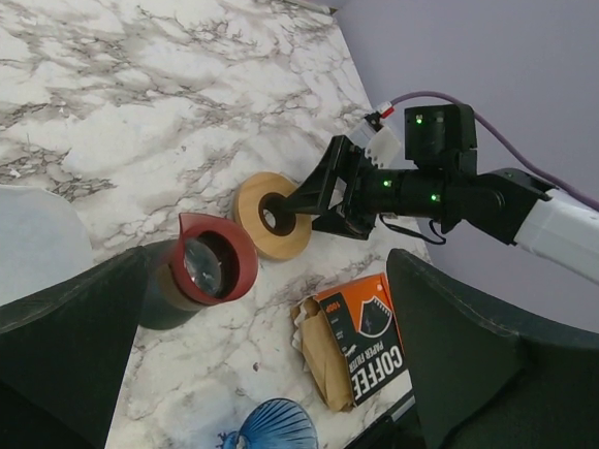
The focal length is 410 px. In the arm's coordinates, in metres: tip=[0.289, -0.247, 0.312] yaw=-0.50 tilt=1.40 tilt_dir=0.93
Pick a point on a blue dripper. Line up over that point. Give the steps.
Blue dripper: pixel (278, 425)
Going straight down, the gripper lands at: (65, 347)
Offset right in the image ≈ 0.198 m
Offset up in the image ≈ -0.063 m
Image right, in the arm's axes = (cos(yaw), sin(yaw)) = (cos(-0.50), sin(-0.50)) = (0.878, -0.479)
Image up, in the arm's axes = (-sin(yaw), cos(yaw)) = (0.479, 0.878)
Move = offset right × image right + offset up × image up = 0.198 × (0.878, -0.479) + (-0.063) × (0.479, 0.878) = (0.144, -0.150) m
Target = tip + move = (0.289, -0.247) + (0.144, -0.150) = (0.433, -0.397) m
Distance to move = √(0.144² + (-0.150)²) = 0.208 m
Lined up before moving (within 0.02 m)? 0.208 ≥ 0.02, so no
